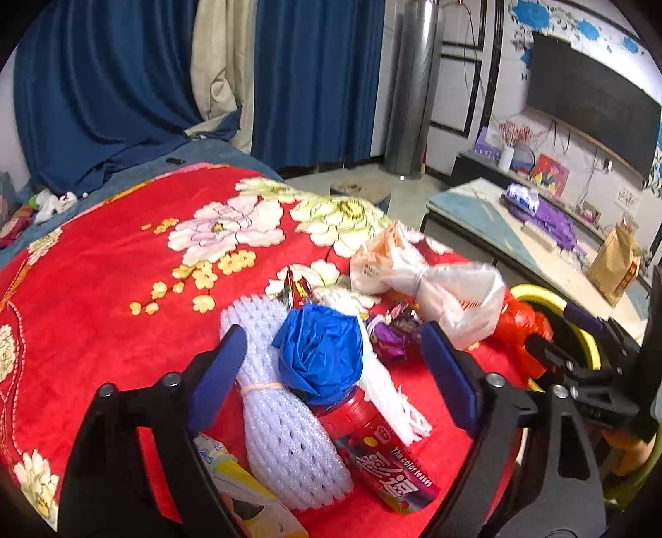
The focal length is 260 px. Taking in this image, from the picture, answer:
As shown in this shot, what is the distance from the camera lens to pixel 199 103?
1094 millimetres

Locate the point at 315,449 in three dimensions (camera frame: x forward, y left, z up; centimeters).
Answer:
(10.8, 0.8, -9.8)

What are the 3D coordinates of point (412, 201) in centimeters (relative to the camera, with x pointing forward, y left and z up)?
(186.2, -63.4, 48.2)

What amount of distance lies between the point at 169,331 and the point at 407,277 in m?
0.226

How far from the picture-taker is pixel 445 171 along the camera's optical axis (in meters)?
2.248

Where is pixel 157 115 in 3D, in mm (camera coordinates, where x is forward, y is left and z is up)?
(1020, 989, 845)

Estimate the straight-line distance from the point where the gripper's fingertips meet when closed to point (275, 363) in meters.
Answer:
0.042

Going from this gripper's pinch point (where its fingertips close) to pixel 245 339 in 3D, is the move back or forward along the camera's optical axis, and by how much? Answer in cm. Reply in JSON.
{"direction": "back", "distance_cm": 1.9}

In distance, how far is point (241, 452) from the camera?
0.128m

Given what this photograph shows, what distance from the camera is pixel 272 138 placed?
163.7cm

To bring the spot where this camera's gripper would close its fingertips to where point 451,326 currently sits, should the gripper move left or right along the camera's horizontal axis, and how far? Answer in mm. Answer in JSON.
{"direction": "right", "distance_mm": 77}

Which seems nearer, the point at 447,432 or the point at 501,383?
the point at 501,383

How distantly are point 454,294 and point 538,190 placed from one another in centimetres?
198.1

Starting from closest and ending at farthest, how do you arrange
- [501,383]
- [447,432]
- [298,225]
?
[501,383] < [447,432] < [298,225]

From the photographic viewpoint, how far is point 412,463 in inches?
4.20

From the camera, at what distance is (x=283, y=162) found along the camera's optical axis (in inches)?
71.87

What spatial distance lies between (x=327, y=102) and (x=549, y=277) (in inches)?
72.75

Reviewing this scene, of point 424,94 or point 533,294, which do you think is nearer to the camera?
point 533,294

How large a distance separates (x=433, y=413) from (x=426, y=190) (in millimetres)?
2219

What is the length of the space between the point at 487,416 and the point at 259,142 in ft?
6.142

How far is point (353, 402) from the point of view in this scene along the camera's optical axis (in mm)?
124

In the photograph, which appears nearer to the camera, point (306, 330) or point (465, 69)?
point (306, 330)

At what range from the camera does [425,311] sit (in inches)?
7.32

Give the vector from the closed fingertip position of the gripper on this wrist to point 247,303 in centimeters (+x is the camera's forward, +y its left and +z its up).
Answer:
(4.4, 5.9, 0.7)

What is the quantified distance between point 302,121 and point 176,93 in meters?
0.945

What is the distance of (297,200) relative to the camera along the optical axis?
0.376m

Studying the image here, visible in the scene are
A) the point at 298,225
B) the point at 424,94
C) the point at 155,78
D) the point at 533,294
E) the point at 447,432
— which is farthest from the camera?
the point at 424,94
